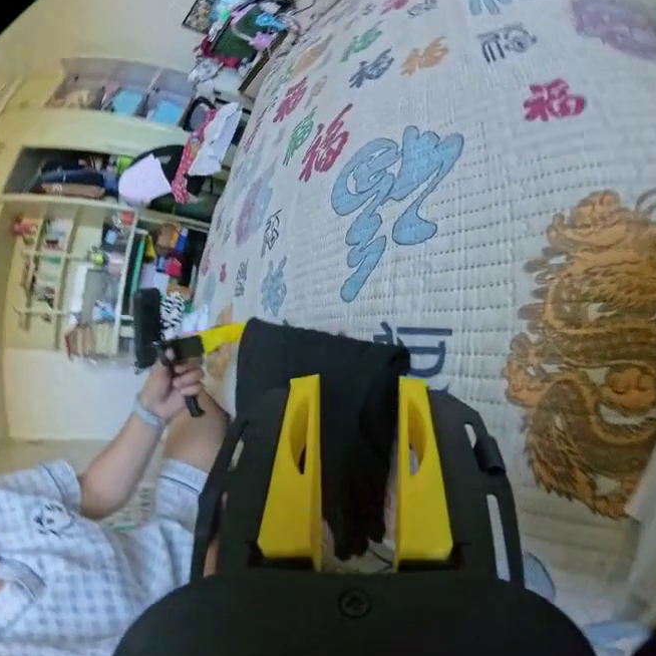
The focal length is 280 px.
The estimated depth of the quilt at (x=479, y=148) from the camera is 15 cm.
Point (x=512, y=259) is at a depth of 13 cm.
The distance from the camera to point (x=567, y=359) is 10 cm.
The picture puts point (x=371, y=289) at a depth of 21 cm.
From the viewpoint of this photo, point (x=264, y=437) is 8 cm away.
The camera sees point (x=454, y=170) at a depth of 17 cm.
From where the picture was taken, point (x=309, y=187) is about 33 cm away.
